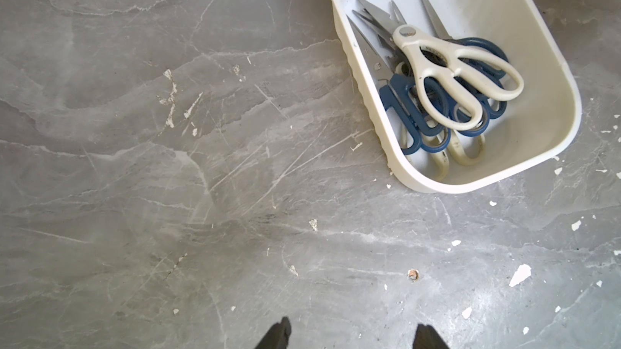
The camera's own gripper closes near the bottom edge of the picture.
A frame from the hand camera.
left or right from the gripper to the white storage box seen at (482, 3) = right
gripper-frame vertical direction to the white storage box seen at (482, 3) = up
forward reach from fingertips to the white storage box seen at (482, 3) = 10.3 inches
